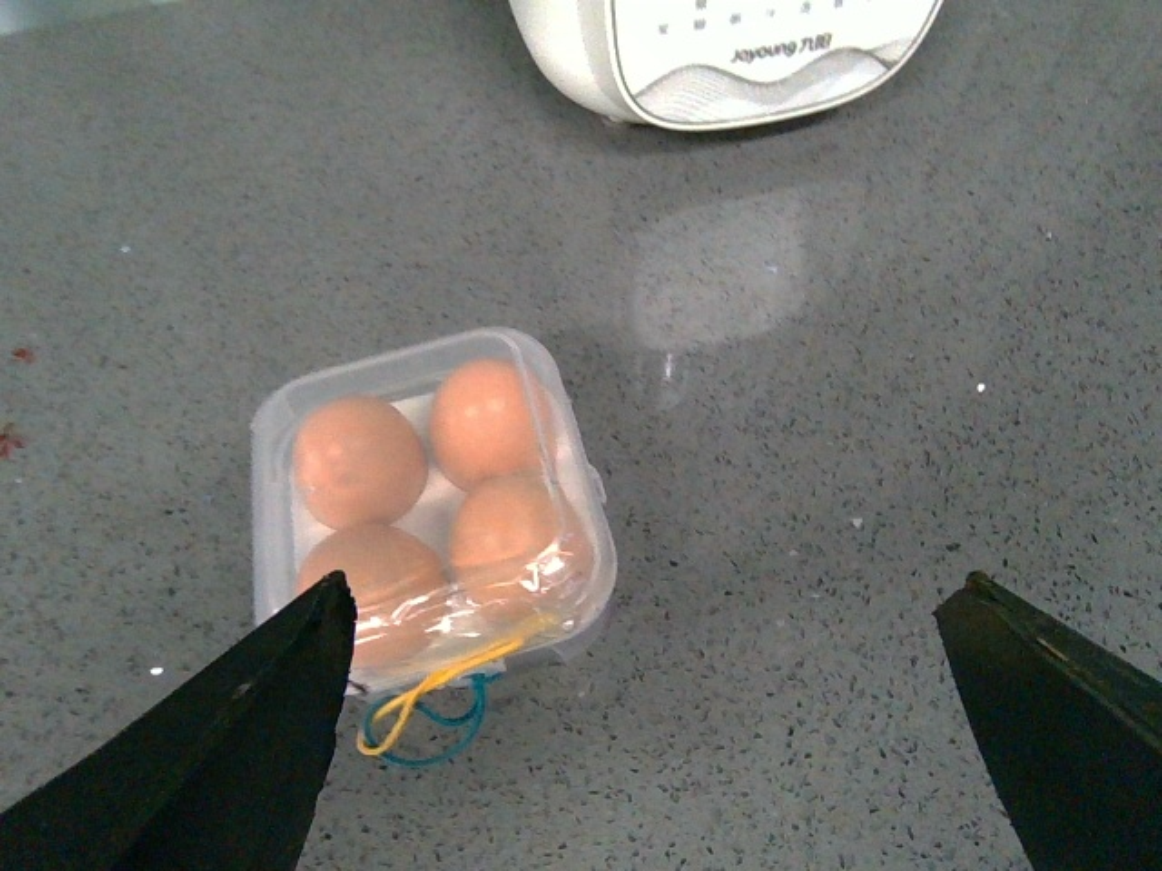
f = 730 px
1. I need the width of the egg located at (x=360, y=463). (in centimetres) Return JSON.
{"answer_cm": 3.8}
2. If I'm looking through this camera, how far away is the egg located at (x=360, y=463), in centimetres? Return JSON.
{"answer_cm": 21.6}
